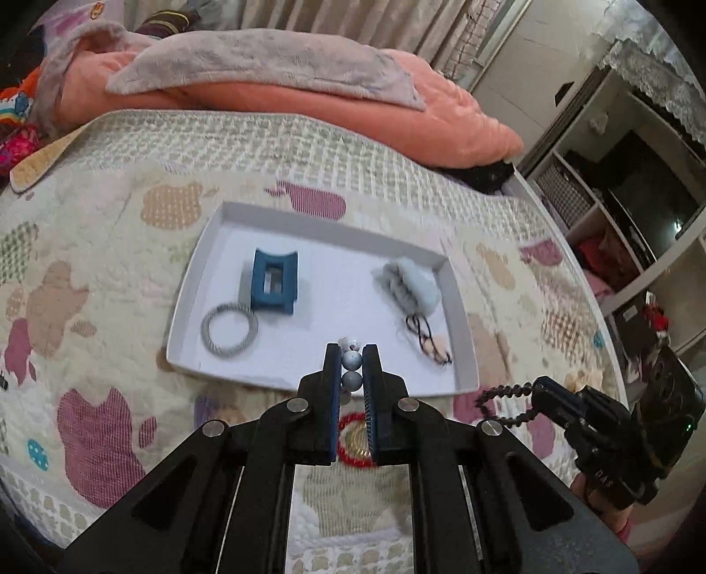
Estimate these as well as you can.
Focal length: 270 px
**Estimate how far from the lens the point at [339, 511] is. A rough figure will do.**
19 centimetres

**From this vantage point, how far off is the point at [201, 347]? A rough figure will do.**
24 centimetres

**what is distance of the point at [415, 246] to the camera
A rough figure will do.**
39 centimetres

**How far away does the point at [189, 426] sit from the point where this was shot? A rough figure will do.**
19 centimetres

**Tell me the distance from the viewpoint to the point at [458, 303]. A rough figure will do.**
37 centimetres

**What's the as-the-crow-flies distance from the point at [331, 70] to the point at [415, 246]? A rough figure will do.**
43 centimetres

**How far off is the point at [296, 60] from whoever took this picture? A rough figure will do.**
42 centimetres

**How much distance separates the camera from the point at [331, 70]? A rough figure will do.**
45 centimetres

